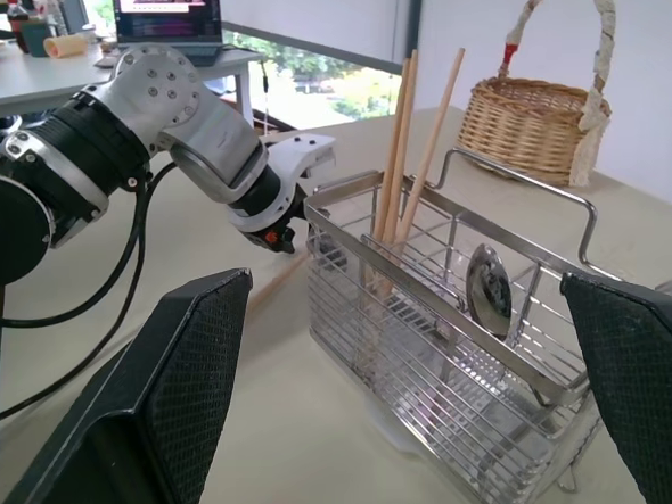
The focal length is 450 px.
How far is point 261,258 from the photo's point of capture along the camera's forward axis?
0.48m

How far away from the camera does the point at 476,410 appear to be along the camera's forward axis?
0.25 meters

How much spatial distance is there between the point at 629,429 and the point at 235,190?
307mm

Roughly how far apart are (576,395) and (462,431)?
0.10 metres

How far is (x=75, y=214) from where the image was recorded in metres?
0.27

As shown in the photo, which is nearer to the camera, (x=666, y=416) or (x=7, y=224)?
(x=666, y=416)

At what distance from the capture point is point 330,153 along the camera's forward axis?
1.406ft

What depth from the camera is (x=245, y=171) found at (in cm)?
34.4

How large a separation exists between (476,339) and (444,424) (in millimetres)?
87

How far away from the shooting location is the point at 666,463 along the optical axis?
0.220 feet

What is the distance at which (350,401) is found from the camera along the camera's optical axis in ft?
1.12

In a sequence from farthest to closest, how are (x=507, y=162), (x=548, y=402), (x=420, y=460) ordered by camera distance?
(x=507, y=162) > (x=420, y=460) > (x=548, y=402)

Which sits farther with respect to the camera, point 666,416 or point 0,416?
point 0,416

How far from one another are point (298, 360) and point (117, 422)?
12.82 inches

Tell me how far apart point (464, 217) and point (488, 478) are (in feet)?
0.54

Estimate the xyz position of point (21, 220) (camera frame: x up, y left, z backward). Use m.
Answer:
(0.017, 0.171, -0.242)

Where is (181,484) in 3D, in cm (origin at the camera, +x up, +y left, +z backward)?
(-3.4, 2.3, -6.5)

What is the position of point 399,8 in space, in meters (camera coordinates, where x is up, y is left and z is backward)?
(0.646, -0.168, -1.186)

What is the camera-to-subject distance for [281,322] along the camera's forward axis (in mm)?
406

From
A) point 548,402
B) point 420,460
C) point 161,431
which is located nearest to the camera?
point 161,431

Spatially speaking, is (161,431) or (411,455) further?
(411,455)

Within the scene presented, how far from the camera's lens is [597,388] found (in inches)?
3.42
